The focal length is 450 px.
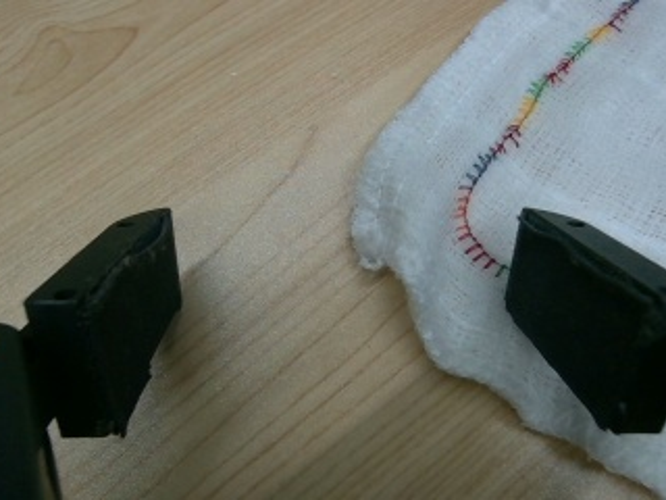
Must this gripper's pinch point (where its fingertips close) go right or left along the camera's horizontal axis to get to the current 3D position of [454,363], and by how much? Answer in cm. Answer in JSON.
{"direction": "right", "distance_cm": 2.5}

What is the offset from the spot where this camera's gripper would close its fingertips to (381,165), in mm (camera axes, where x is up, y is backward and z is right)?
(17, -8, 12)

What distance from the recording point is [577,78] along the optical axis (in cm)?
13.6

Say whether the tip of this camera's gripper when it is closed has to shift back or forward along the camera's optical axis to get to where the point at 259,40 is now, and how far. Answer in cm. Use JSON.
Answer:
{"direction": "forward", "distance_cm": 2.6}

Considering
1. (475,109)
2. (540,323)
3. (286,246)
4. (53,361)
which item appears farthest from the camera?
(475,109)

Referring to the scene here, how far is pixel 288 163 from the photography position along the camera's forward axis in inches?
4.60

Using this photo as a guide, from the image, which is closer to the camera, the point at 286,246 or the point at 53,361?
the point at 53,361

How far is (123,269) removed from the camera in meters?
0.068

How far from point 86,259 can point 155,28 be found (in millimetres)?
96

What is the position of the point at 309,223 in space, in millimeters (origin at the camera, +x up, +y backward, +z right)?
(6, -110, -6)

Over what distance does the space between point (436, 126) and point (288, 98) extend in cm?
4.1

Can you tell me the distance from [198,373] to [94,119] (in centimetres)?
7.5

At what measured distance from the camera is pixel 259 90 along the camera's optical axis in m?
0.126

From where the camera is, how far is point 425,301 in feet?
0.328

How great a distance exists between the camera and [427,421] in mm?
94

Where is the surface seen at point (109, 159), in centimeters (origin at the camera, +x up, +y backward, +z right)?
(2.3, -11.4, -5.8)

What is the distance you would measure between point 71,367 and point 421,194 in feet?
0.275

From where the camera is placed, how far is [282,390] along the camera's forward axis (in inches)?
3.70

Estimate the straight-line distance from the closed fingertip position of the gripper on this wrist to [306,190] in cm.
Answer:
1.4

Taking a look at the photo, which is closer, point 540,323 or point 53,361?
point 53,361

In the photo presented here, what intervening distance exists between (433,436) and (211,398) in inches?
1.82

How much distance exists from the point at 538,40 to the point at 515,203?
63 mm

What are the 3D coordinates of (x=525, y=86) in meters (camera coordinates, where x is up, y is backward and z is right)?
(0.048, -0.133, 0.056)

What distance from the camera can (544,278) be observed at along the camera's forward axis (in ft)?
0.269

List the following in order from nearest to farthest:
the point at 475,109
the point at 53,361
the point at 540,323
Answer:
the point at 53,361
the point at 540,323
the point at 475,109

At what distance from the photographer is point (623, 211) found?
118 millimetres
